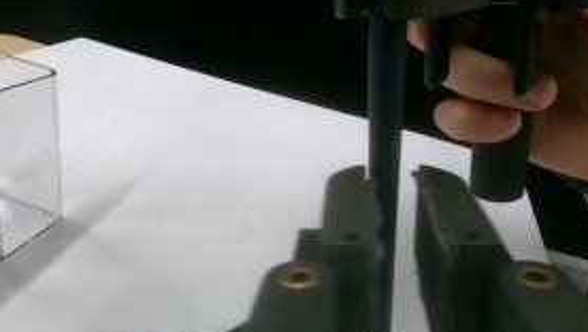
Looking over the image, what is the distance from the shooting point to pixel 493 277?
6.7 centimetres

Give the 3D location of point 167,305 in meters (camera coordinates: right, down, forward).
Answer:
(-0.060, 0.067, 0.227)

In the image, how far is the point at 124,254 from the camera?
0.25m

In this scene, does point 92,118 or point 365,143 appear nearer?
point 92,118

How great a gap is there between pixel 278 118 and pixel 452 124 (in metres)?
0.28

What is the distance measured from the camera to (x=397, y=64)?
0.09 m

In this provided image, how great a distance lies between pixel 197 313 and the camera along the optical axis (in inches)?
8.85

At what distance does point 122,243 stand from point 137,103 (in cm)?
18.8

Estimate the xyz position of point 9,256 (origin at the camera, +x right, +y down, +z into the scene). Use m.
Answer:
(-0.136, 0.044, 0.238)

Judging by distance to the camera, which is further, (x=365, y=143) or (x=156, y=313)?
(x=365, y=143)

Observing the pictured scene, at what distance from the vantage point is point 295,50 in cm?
91.1

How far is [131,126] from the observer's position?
37.8cm

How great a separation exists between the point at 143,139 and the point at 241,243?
0.14 metres

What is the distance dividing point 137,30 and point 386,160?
108.4cm

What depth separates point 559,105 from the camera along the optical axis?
0.19m

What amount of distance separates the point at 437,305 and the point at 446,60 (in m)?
0.10

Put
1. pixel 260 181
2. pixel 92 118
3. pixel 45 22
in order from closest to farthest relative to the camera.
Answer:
pixel 260 181 → pixel 92 118 → pixel 45 22

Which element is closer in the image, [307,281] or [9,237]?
[307,281]

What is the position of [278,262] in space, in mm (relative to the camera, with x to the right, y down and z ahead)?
(-8, 56, 266)

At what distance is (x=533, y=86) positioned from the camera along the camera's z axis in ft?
0.46

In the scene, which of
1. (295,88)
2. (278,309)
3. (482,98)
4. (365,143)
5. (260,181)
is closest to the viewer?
(278,309)

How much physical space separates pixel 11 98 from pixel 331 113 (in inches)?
12.45

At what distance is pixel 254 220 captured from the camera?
298 mm
